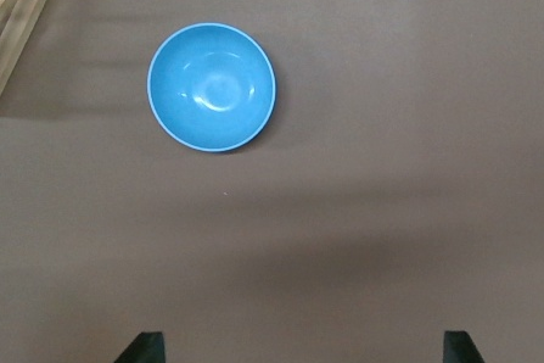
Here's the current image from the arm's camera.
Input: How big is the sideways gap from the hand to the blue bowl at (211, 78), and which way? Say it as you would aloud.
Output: thirteen centimetres to the left
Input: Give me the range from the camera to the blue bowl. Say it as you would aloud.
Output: fifty-three centimetres
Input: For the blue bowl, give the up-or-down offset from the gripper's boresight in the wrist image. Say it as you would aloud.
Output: thirteen centimetres up
